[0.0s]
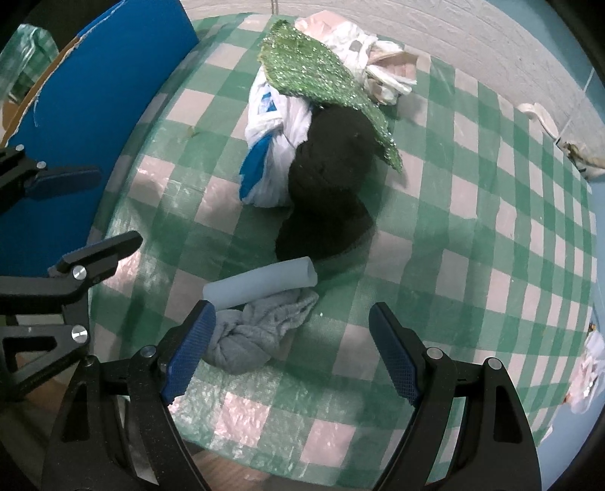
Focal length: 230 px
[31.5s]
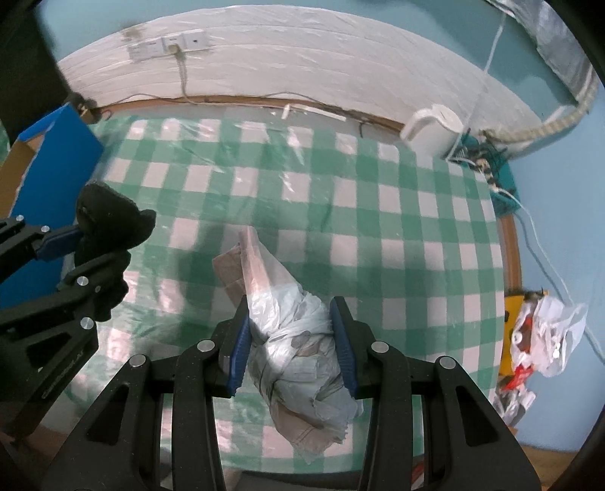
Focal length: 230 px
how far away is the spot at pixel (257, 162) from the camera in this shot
26.4 centimetres
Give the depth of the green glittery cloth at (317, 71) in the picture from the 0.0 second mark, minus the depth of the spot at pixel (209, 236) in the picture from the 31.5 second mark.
-14.3 centimetres
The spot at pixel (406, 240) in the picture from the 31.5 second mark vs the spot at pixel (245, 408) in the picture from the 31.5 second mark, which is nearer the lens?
the spot at pixel (245, 408) in the picture from the 31.5 second mark
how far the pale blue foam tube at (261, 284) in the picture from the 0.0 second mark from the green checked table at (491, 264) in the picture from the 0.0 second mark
18.8 centimetres
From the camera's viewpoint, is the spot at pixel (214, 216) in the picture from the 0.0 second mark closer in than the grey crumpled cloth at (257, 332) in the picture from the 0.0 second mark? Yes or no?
no
